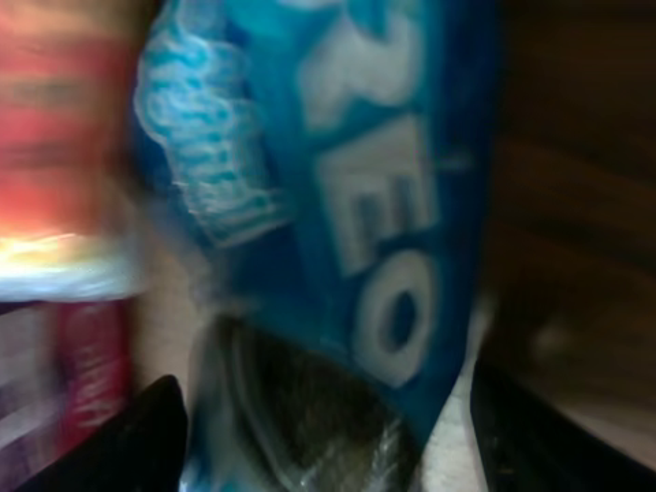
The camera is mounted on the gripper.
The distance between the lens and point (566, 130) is 0.08 metres.
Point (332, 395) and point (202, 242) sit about 0.03 metres from each other.
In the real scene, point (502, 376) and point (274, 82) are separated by 0.07 metres, point to point.
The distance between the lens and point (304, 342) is 0.07 metres.
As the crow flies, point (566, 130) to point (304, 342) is 0.06 metres.
